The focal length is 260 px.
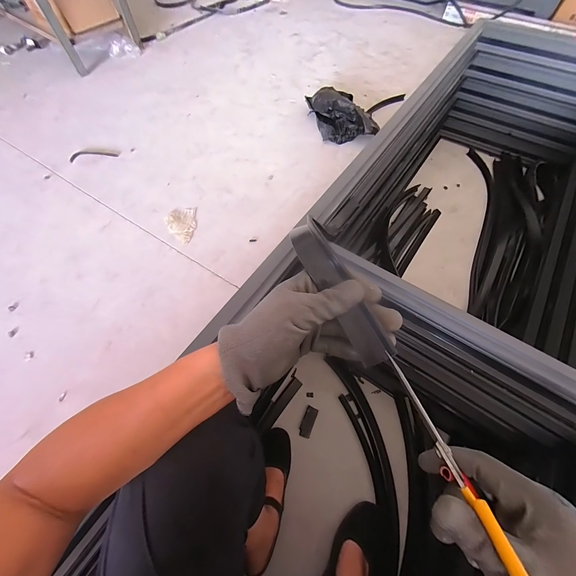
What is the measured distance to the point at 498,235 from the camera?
931 millimetres

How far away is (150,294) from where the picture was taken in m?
0.862

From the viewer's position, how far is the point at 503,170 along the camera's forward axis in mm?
1126

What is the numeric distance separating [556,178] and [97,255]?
1800 mm

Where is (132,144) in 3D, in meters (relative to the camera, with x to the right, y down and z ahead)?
(-0.757, -0.698, 1.257)

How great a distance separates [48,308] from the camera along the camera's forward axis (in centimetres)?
84.8

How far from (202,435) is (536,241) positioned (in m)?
1.143

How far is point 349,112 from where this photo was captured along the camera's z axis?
1176 mm

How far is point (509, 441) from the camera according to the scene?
538mm

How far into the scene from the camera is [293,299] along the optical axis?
20.5 cm

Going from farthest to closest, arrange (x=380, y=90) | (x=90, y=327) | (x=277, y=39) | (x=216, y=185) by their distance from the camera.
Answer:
(x=277, y=39)
(x=380, y=90)
(x=216, y=185)
(x=90, y=327)

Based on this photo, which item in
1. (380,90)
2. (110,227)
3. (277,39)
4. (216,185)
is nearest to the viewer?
(110,227)

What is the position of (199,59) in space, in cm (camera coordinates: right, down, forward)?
(-57.1, -148.0, 167.6)

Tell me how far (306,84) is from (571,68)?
1.152 m

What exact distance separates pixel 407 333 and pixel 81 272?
1.017 meters

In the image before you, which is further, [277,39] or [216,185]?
[277,39]

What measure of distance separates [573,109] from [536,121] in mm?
106

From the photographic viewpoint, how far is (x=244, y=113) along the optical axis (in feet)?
4.327

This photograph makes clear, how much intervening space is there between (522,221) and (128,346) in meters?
1.411

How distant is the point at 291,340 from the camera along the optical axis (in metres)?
0.202

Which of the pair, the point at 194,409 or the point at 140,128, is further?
the point at 140,128

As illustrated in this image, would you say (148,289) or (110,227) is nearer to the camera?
(148,289)

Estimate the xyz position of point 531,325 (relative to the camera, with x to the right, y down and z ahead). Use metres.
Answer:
(0.657, 0.101, 0.699)
